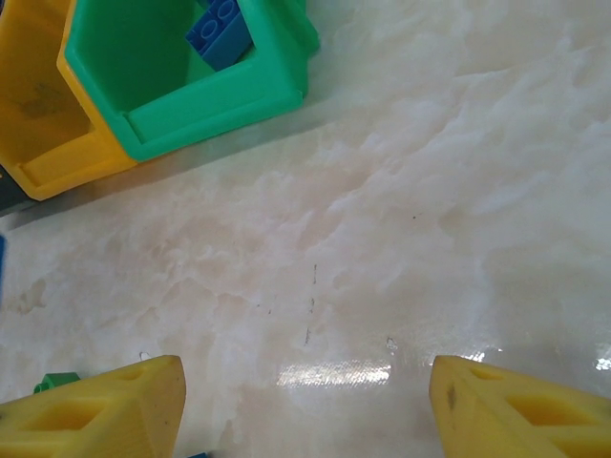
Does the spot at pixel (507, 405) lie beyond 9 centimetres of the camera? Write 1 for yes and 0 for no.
0
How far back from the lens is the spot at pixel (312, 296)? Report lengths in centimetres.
roughly 18.1 centimetres
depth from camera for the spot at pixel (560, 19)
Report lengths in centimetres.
roughly 15.6 centimetres
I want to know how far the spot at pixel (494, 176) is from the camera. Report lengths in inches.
roughly 6.0 inches
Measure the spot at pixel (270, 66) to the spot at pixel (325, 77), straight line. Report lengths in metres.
roughly 0.049 metres
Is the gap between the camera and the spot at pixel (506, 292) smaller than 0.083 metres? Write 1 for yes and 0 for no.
0
